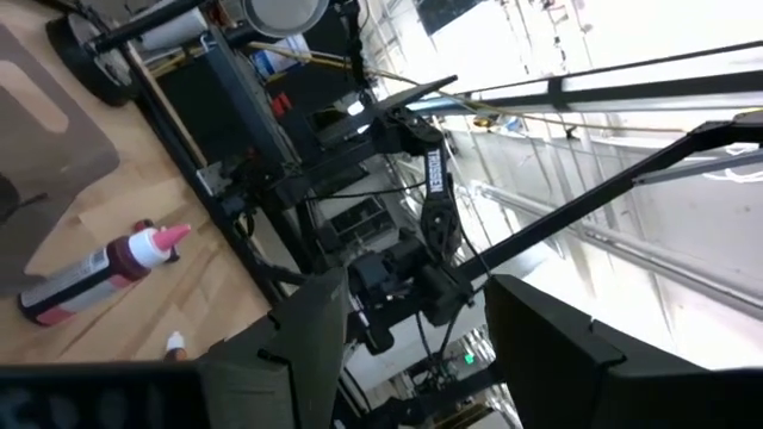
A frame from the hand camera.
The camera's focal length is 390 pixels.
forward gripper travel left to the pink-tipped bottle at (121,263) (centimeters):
15.3
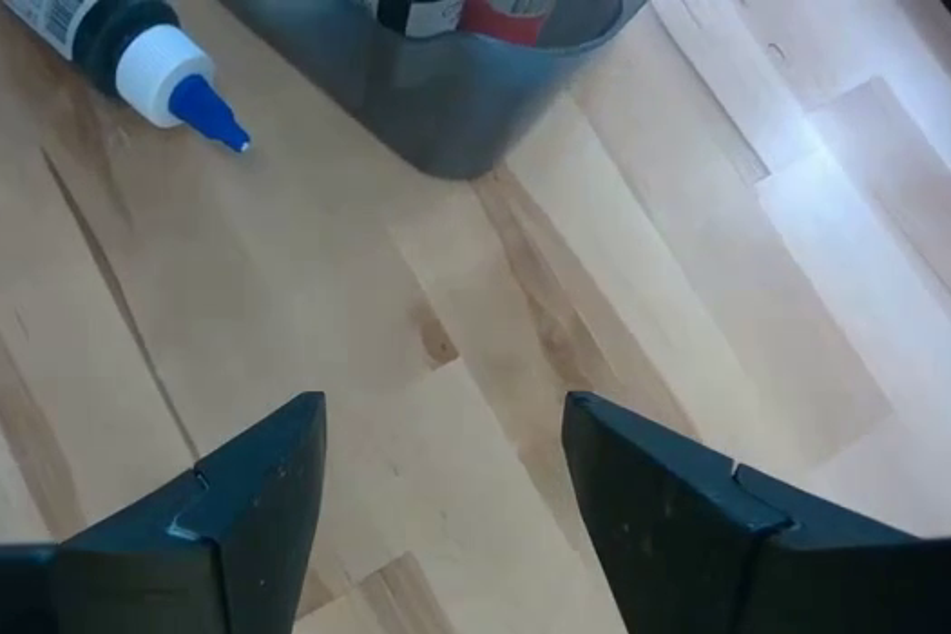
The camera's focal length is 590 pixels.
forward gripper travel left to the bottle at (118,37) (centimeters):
9.0
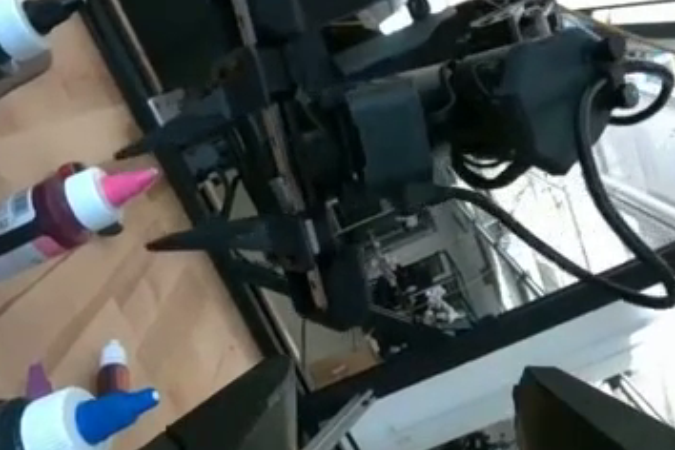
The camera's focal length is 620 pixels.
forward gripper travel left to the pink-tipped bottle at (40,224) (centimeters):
17.9
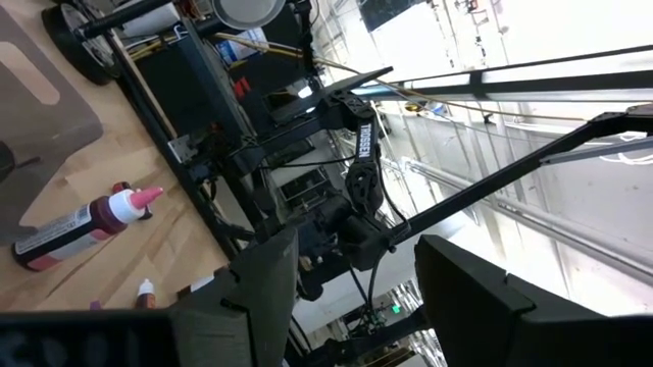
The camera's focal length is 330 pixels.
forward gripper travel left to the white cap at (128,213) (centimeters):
16.3
